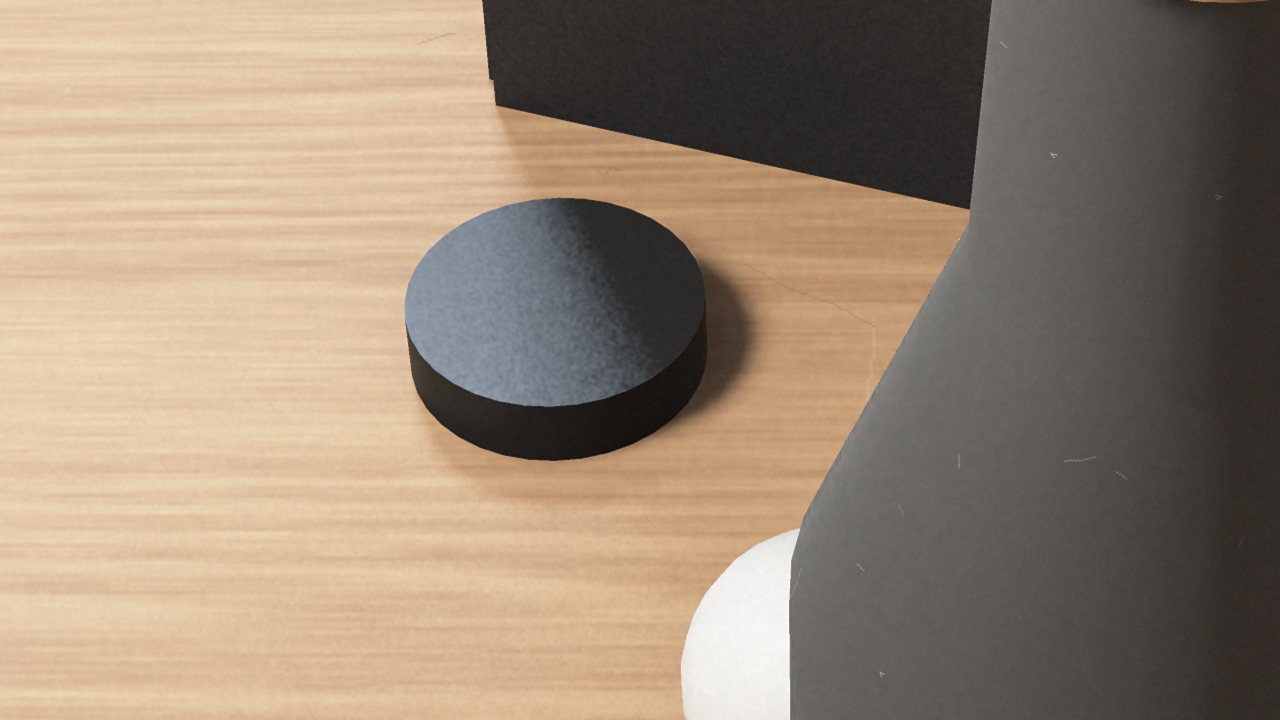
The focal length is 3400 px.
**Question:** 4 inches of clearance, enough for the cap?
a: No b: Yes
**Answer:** b

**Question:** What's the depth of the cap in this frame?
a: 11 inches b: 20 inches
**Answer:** b

